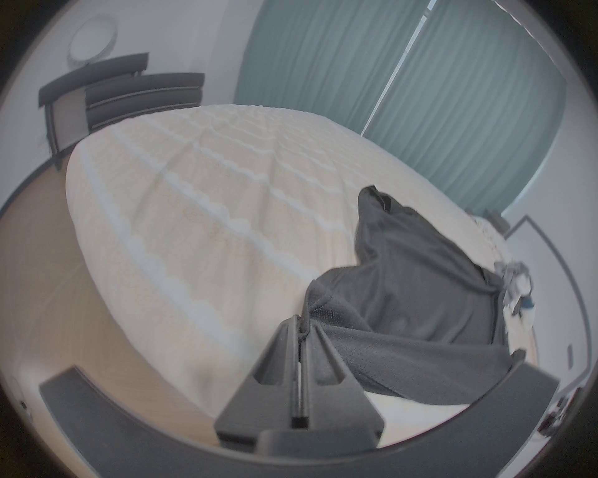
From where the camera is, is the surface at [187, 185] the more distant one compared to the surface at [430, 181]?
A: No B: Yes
A

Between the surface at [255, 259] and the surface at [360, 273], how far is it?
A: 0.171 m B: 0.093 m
B

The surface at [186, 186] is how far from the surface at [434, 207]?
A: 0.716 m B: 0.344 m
A

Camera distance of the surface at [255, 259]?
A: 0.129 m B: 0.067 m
A

